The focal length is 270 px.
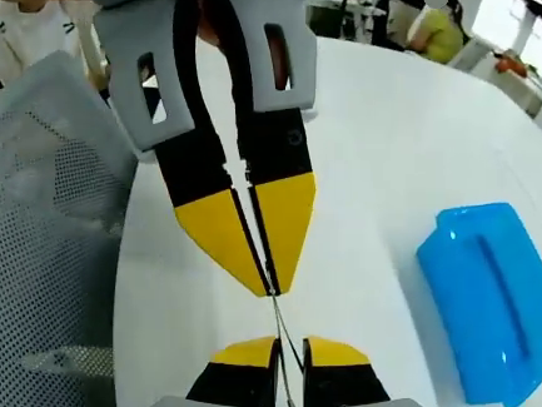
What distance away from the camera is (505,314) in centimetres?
16.2

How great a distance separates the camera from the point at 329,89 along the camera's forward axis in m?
0.388

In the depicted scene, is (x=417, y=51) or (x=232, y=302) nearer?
(x=232, y=302)

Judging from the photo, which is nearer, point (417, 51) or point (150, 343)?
point (150, 343)

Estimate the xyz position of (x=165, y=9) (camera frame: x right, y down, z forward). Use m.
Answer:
(-0.039, -0.069, 0.069)

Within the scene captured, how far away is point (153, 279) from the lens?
0.587 ft

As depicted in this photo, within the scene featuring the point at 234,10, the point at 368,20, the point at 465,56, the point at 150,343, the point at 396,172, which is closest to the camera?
the point at 234,10

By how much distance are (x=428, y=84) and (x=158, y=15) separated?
24.67 inches

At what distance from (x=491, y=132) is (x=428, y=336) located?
493 mm

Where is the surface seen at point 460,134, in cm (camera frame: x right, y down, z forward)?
(32.5, -12.2, 36.1)

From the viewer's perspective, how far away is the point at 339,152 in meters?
0.287

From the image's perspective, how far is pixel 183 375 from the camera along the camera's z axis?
0.455 ft

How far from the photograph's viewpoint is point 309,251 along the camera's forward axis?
205mm

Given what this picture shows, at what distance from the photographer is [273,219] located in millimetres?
92

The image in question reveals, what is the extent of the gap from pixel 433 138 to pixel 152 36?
1.282 feet

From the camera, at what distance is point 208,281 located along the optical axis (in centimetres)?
18.3

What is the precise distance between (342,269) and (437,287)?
0.083 m
